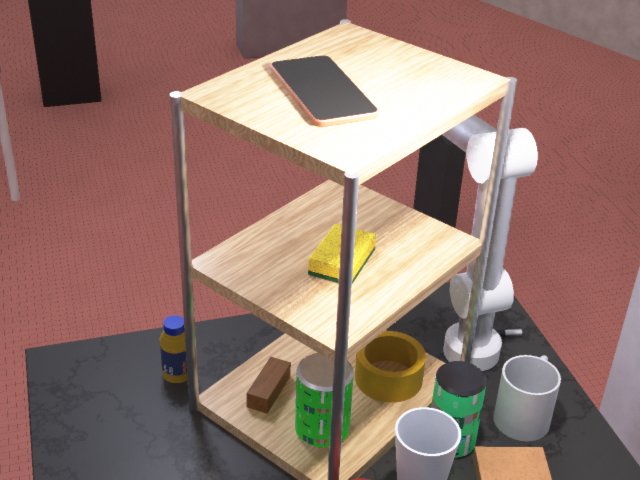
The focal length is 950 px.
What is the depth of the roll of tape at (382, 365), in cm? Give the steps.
Actual span ~ 9.5 cm
Edges: (356, 362), (423, 370)
Apparent span = sqrt((423 - 356)**2 + (370 - 362)**2) = 67 px
Depth = focal length * actual span / apparent span = 950 * 9.5 / 67 = 134.7 cm
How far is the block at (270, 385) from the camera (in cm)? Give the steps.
Actual span ~ 3.8 cm
Edges: (257, 377), (280, 391)
Apparent span = sqrt((280 - 257)**2 + (391 - 377)**2) = 27 px
Depth = focal length * actual span / apparent span = 950 * 3.8 / 27 = 133.7 cm
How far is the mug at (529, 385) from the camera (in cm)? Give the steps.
Actual span ~ 11.5 cm
Edges: (519, 439), (535, 356)
Apparent span = sqrt((535 - 519)**2 + (439 - 356)**2) = 85 px
Depth = focal length * actual span / apparent span = 950 * 11.5 / 85 = 128.5 cm
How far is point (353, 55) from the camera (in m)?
1.166
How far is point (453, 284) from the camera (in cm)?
138.7
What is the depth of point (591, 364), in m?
2.485
